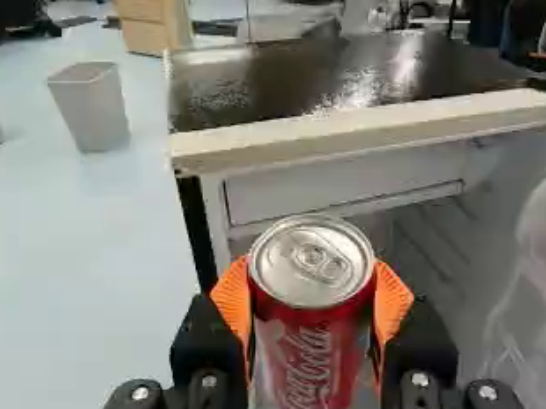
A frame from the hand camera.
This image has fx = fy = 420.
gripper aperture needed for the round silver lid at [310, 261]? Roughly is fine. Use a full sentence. The estimated width of the round silver lid at [310, 261] is 0.06 m.
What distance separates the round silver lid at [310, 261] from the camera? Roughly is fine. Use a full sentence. The round silver lid at [310, 261] appears at a camera distance of 0.19 m.
